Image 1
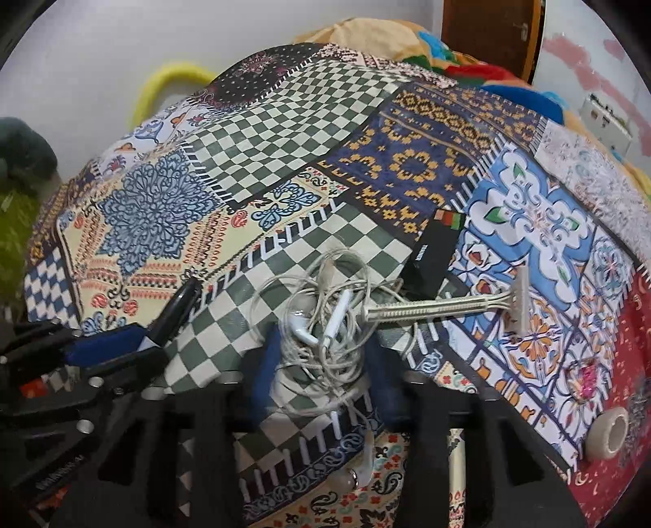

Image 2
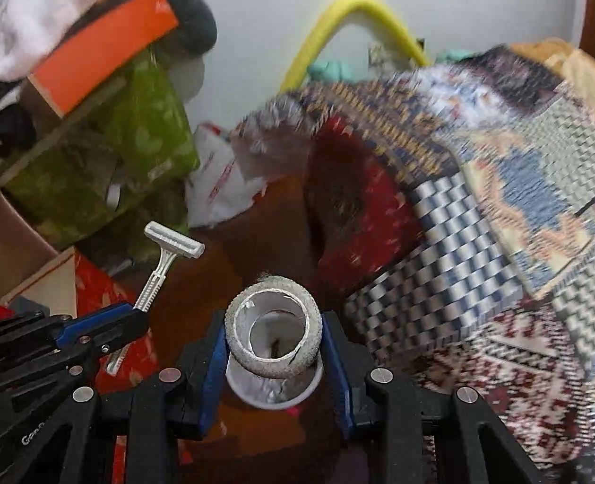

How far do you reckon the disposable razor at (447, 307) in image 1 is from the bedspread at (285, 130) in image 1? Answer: 0.240 m
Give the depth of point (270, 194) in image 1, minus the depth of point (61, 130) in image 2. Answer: -0.163 m
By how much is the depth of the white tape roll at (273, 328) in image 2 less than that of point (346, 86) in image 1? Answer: 0.145 m
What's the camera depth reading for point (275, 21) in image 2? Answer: 0.764 m
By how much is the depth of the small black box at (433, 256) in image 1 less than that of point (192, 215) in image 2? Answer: 0.732 m
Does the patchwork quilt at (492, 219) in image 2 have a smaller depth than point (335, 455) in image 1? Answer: no
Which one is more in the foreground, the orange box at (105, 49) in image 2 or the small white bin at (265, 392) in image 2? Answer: the orange box
